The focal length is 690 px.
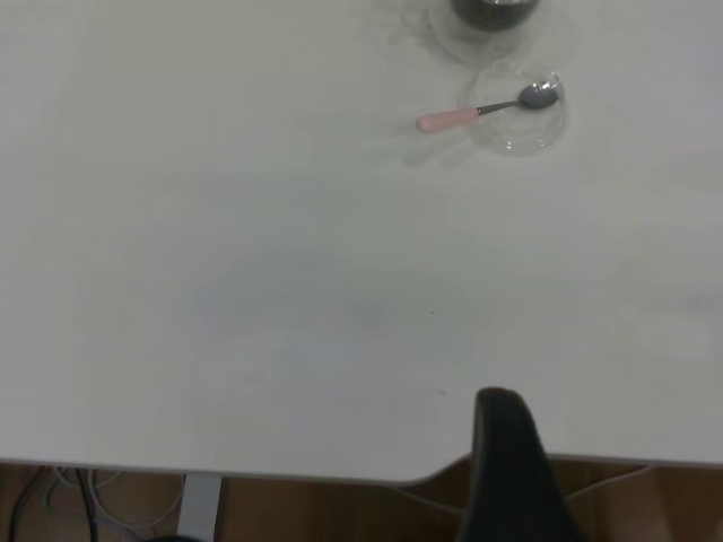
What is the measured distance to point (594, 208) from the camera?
1.743 feet

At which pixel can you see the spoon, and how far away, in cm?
[479,112], 55.9 cm

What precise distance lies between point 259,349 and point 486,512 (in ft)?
1.31

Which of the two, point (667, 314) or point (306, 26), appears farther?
point (306, 26)

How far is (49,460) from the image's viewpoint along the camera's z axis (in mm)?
441

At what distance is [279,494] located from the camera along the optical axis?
48.67 inches

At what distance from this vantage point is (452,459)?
0.45 m

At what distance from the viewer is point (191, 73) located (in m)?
0.57

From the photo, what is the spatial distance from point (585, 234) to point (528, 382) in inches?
5.00

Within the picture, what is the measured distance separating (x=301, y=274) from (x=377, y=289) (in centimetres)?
5.7

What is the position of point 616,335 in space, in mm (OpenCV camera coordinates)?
(174, 40, 491)

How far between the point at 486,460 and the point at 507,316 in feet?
1.32

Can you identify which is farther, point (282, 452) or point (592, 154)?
point (592, 154)

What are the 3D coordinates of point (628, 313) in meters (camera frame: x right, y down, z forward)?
(0.186, 0.025, 0.498)

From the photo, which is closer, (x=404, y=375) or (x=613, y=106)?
(x=404, y=375)

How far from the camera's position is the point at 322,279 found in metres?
0.50

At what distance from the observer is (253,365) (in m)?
0.47

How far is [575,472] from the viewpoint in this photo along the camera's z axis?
1302mm
